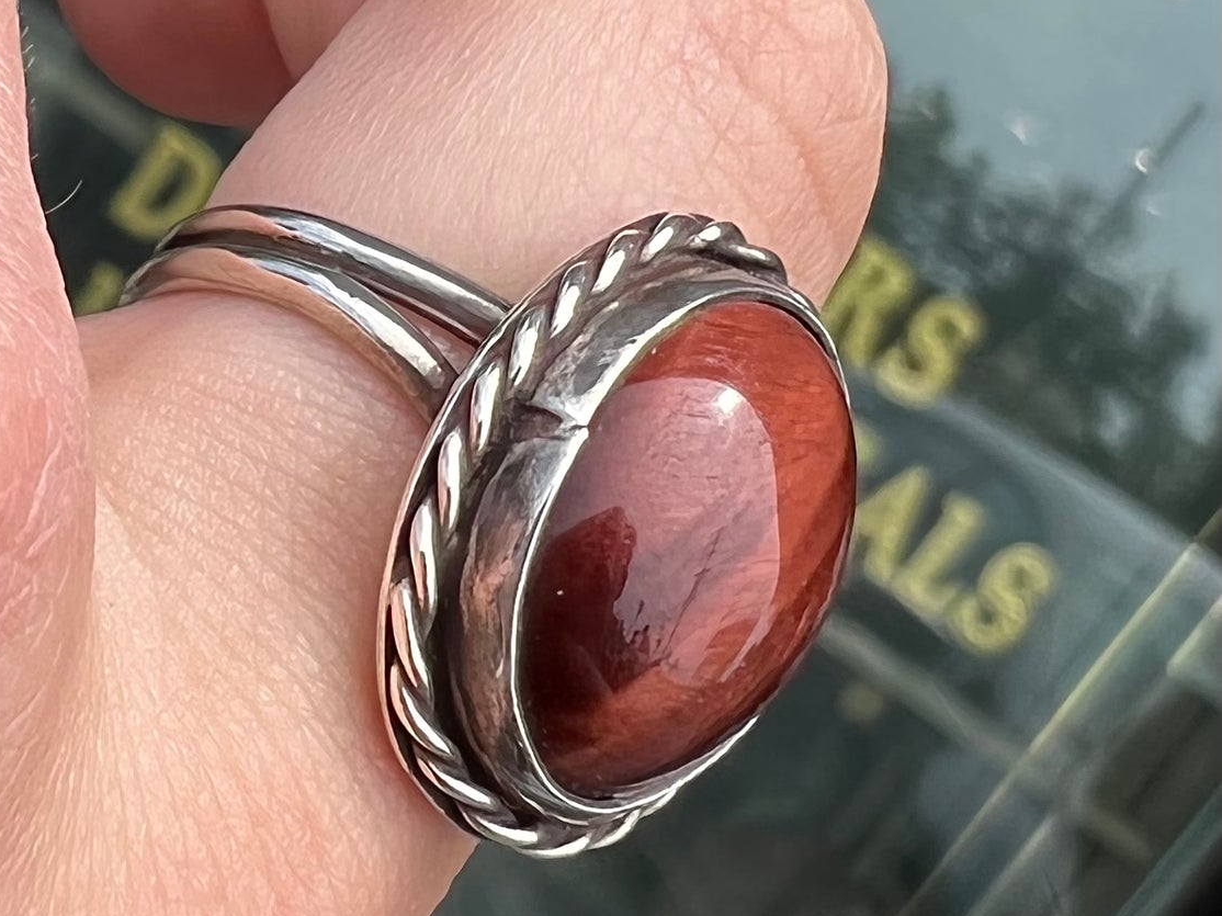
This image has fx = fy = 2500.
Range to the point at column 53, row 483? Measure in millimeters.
79 millimetres
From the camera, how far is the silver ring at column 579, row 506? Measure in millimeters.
89 millimetres
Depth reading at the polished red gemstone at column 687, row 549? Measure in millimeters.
90 millimetres
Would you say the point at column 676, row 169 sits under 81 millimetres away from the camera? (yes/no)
No
